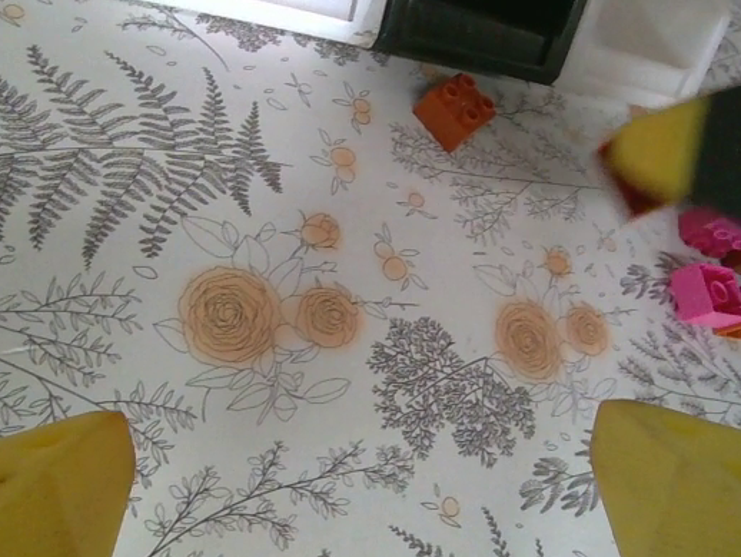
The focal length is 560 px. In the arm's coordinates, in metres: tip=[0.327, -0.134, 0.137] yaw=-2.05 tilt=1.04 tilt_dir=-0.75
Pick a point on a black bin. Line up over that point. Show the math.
Black bin: at (475, 40)
Where the gripper would land: (213, 494)
Gap right in the picture ≈ 0.106 m
Gap up in the picture ≈ 0.223 m
Picture right, in the arm's axes = (cos(yaw), sin(yaw)) = (cos(-2.05), sin(-2.05)) = (-0.461, -0.887)
Picture up, in the arm's axes = (-sin(yaw), cos(yaw)) = (0.887, -0.461)
Move = gap right × picture right + gap up × picture up = 0.106 × (-0.461, -0.887) + 0.223 × (0.887, -0.461) = (0.149, -0.197) m
New position = tip + move = (0.327, -0.134) + (0.149, -0.197) = (0.476, -0.331) m
Distance to move = √(0.149² + (-0.197)²) = 0.247 m
Lined up before the move (within 0.02 m)? 0.247 ≥ 0.02, so no
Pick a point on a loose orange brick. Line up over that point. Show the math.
Loose orange brick: at (458, 112)
Where the gripper would land: (213, 494)
Gap right in the picture ≈ 0.103 m
Gap up in the picture ≈ 0.185 m
Picture right, in the arm's axes = (cos(yaw), sin(yaw)) = (cos(-2.05), sin(-2.05)) = (-0.461, -0.887)
Picture up, in the arm's axes = (-sin(yaw), cos(yaw)) = (0.887, -0.461)
Move = gap right × picture right + gap up × picture up = 0.103 × (-0.461, -0.887) + 0.185 × (0.887, -0.461) = (0.117, -0.177) m
New position = tip + move = (0.327, -0.134) + (0.117, -0.177) = (0.444, -0.311) m
Distance to move = √(0.117² + (-0.177)²) = 0.212 m
Lined up before the move (within 0.02 m)? 0.212 ≥ 0.02, so no
